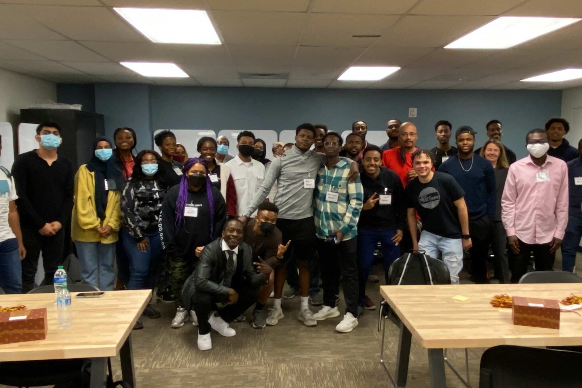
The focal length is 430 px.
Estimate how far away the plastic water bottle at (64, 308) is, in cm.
202.5
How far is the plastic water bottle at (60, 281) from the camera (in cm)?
211.3
